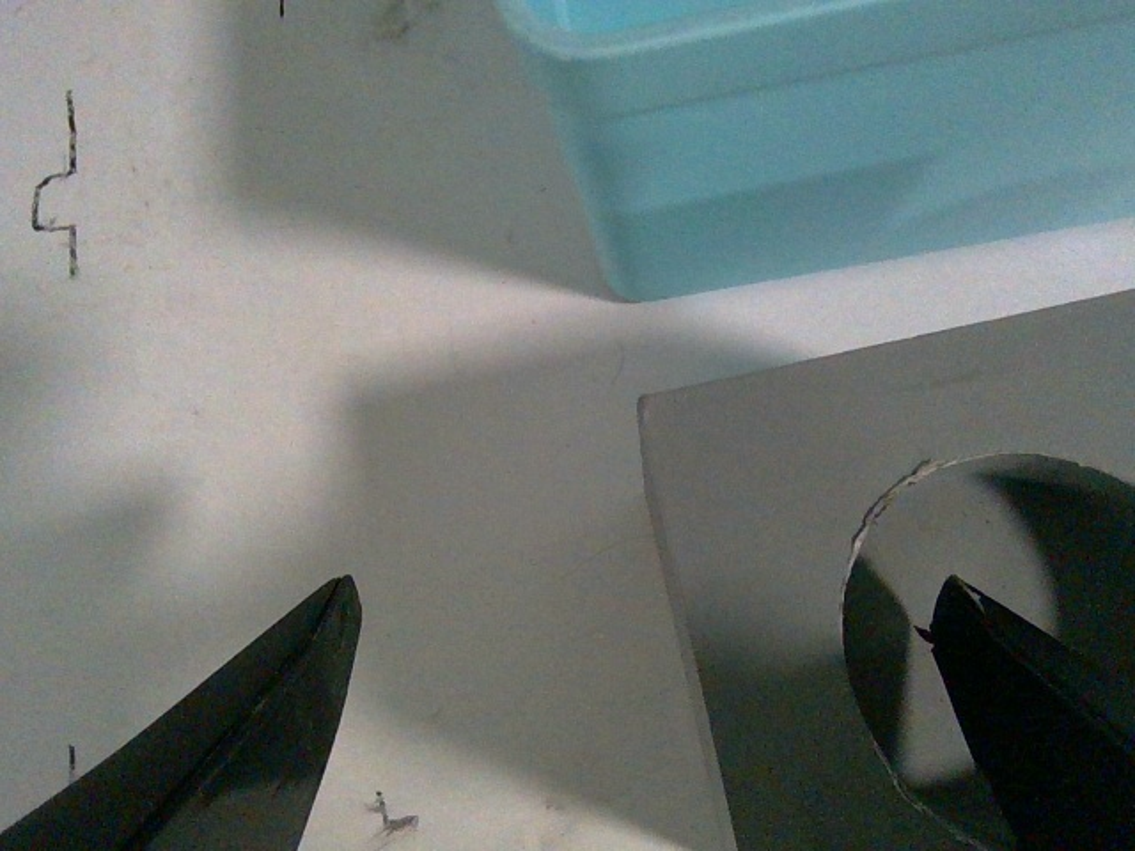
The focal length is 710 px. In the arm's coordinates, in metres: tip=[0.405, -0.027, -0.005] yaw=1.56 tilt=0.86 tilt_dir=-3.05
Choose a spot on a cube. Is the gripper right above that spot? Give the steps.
Cube: at (763, 515)
Going straight down, the gripper lands at: (634, 624)
Gap right in the picture ≈ 0.019 m
Gap up in the picture ≈ 0.010 m
Picture right, in the arm's axes = (cos(yaw), sin(yaw)) = (cos(1.56), sin(1.56)) = (0.011, 1.000)
Picture up, in the arm's axes = (-sin(yaw), cos(yaw)) = (-1.000, 0.011)
Move = gap right * picture right + gap up * picture up = 0.019 * (0.011, 1.000) + 0.010 * (-1.000, 0.011) = (-0.010, 0.019) m
New position = tip + move = (0.405, -0.027) + (-0.010, 0.019) = (0.395, -0.008) m
Length of the move = sqrt((-0.010)^2 + 0.019^2) = 0.021 m
Lined up (within 0.02 m)? 0.021 >= 0.02, so no
